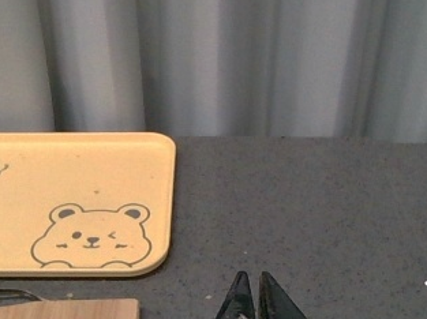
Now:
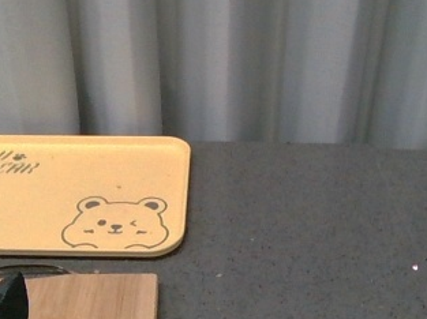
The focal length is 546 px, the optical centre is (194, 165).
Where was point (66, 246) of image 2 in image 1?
[36, 264]
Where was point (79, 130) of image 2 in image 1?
[54, 125]
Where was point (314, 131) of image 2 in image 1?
[311, 124]
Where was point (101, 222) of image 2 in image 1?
[76, 235]
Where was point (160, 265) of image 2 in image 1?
[141, 285]
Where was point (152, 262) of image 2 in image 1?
[132, 282]
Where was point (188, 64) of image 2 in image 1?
[172, 52]
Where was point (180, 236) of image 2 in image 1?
[165, 250]
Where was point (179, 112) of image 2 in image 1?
[164, 105]
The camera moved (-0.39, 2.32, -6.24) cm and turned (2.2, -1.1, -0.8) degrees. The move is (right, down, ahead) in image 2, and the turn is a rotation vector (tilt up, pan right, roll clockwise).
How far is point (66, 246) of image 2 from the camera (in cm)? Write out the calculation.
Match in image 1: (36, 264)
Lens distortion: small
Without the rotation = (36, 264) rotated by (-2.2, 1.1, 0.8) degrees = (45, 283)
Shift in y = 283 - 246 = 37 px
Pixels from centre = 283 - 165 = 118 px
Depth = (focal length * move down - pixels from centre * move ahead) / shift = (546 * 2.32 - 118 * (-6.24)) / 37 = (1266.72 - (-736.32)) / 37 = 2003.04 / 37 = 54.1 cm
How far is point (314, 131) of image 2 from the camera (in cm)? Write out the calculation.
Match in image 1: (311, 124)
Lens distortion: small
Without the rotation = (311, 124) rotated by (-2.2, 1.1, 0.8) degrees = (322, 147)
Shift in y = 147 - 131 = 16 px
Pixels from centre = 147 - 165 = -18 px
Depth = (focal length * move down - pixels from centre * move ahead) / shift = (546 * 2.32 - (-18) * (-6.24)) / 16 = (1266.72 - 112.32) / 16 = 1154.4 / 16 = 72.2 cm
